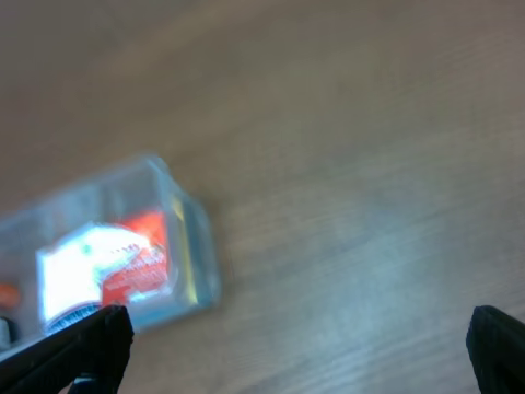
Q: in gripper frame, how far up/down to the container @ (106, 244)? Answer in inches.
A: The TCP, moving up or down in the gripper's frame to center on the container @ (106, 244), needs to go 4.3 in down.
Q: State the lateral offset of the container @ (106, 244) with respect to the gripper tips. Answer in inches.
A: Roughly 7.1 in to the left for the container @ (106, 244).
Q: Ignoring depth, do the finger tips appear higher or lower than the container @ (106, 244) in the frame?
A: The finger tips are lower in the frame.
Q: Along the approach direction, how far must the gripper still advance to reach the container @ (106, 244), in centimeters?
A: 21.2 cm along the approach axis.
